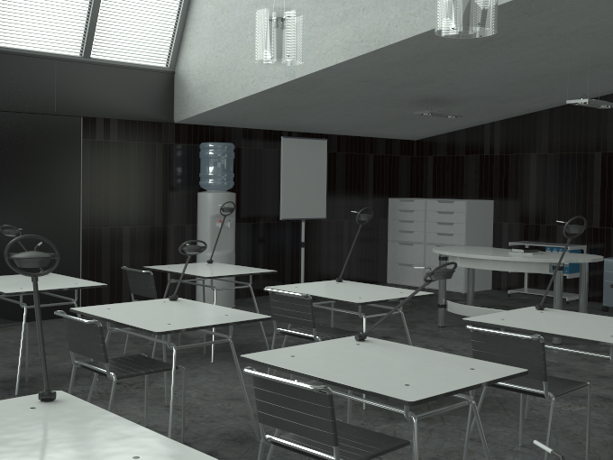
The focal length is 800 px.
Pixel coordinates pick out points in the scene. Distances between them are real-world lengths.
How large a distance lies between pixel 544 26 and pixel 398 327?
303 centimetres

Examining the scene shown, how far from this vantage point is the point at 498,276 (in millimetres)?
10353

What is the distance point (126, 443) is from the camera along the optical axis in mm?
2154

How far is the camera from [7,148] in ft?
24.2

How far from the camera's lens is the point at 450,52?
6717mm

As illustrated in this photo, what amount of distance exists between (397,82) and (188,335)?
121 inches

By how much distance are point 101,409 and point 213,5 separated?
20.5ft

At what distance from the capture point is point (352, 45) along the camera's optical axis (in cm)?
661

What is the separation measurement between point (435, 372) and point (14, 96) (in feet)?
18.7

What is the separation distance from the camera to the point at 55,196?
771cm

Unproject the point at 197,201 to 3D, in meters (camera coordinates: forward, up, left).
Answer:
(8.58, 0.31, 1.17)

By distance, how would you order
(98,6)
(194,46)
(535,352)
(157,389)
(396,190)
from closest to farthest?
(535,352)
(157,389)
(98,6)
(194,46)
(396,190)

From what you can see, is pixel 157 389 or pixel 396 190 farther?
pixel 396 190

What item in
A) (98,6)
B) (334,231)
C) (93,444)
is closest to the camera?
(93,444)

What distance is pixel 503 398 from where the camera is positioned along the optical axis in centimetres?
514

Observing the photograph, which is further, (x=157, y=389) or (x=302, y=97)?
(x=302, y=97)

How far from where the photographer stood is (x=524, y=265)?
22.7ft

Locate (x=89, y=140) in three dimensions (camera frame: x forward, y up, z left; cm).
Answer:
(790, 89, 215)

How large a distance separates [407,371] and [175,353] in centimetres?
137

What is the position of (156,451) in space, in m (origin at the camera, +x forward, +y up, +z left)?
(2.09, -0.57, 0.39)

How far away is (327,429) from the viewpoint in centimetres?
268

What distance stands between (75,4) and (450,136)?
536 cm

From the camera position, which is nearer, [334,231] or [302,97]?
[302,97]
